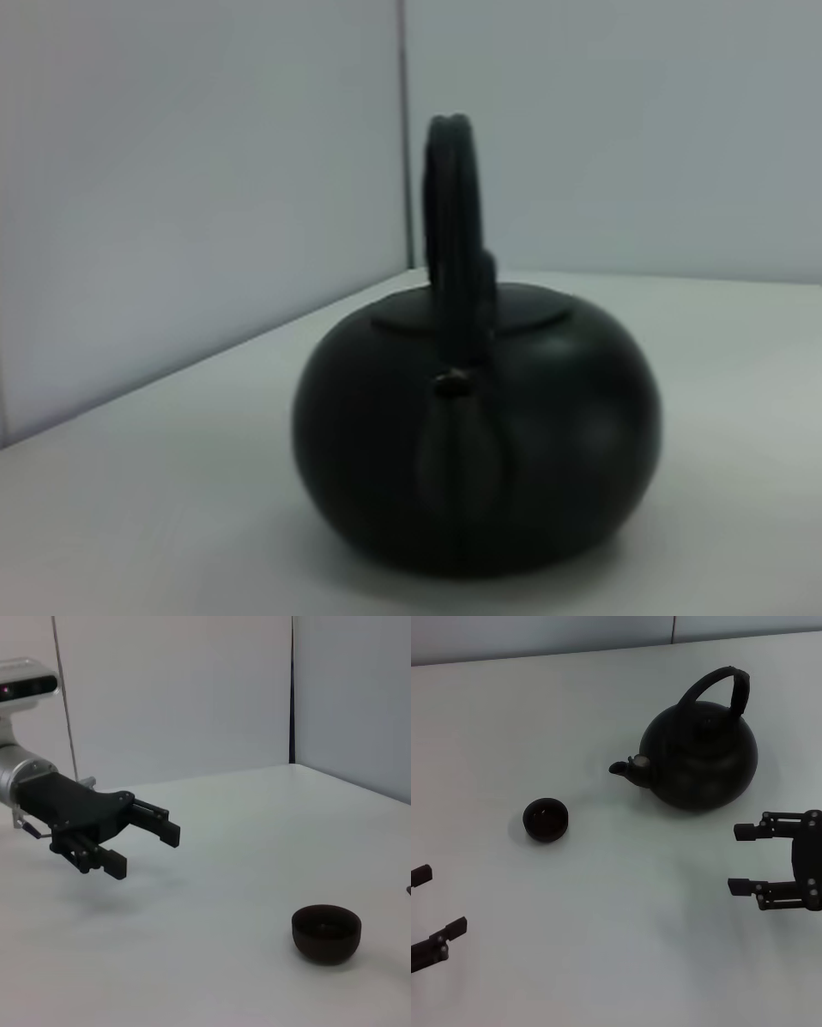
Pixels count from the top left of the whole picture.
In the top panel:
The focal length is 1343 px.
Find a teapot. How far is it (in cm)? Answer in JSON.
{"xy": [475, 438], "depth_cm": 39.5}
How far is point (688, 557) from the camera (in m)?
0.47
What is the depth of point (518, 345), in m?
0.44
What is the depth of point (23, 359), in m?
0.67
